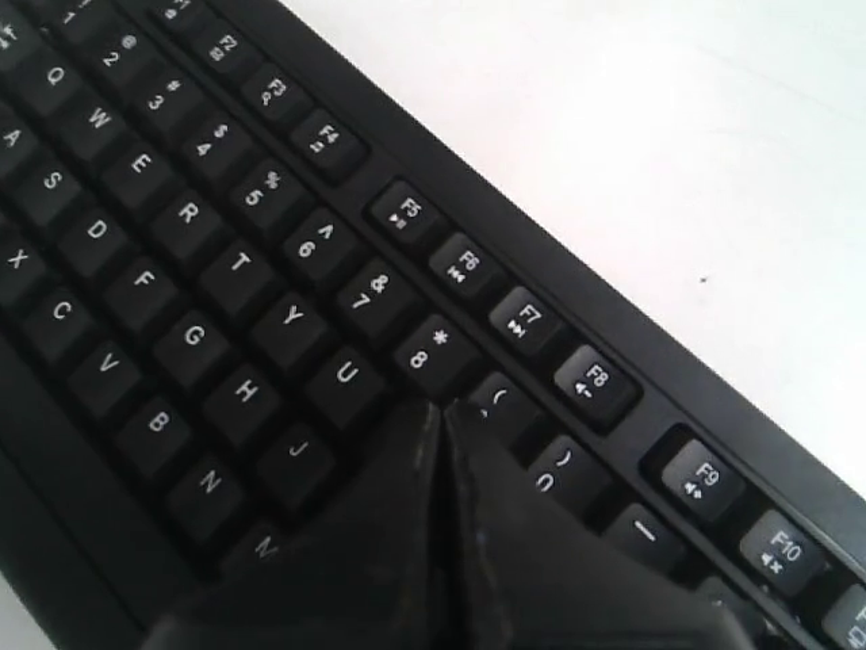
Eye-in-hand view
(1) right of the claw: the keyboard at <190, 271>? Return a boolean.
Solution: False
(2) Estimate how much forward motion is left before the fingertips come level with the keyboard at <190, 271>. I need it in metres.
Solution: 0.05 m or so.
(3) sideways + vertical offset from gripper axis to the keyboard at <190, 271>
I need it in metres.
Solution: Move the gripper 0.06 m left and 0.02 m up.
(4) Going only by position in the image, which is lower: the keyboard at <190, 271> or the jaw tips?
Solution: The jaw tips are lower in the image.
